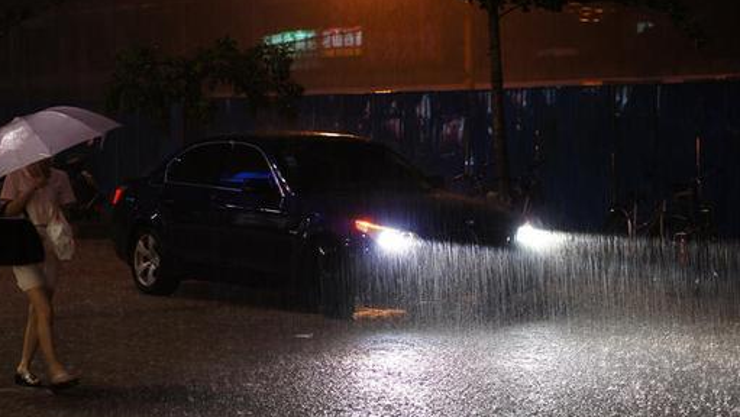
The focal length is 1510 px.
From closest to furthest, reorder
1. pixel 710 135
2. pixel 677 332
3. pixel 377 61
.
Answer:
pixel 677 332, pixel 710 135, pixel 377 61

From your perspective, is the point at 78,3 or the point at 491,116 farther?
the point at 78,3

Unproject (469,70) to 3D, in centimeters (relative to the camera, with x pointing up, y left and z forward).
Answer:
(358, -259, 3913)

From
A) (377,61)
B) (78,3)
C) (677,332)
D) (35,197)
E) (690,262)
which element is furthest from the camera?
(78,3)

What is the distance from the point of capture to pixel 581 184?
22.5m

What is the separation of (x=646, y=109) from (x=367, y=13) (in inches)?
809

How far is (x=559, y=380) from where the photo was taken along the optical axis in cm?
996

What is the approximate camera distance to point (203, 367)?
1069 cm

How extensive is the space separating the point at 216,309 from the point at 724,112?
32.2 ft

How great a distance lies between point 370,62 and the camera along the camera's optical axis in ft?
136

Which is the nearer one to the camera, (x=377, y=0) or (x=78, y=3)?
(x=377, y=0)

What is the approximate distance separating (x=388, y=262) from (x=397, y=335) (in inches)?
34.7

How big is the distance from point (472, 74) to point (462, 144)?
1519 centimetres

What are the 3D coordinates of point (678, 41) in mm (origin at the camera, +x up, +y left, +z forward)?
(3886, -7167, 35197)

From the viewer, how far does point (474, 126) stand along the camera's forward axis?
23.9 meters

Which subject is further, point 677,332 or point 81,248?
point 81,248

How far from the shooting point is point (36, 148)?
9.18 metres

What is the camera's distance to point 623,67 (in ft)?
118

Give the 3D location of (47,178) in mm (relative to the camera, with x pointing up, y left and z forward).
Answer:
(191, 2080, 9684)

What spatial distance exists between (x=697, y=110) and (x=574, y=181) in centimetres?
222

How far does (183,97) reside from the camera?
79.4 ft

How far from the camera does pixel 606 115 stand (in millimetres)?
22247

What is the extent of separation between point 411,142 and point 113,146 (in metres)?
7.96
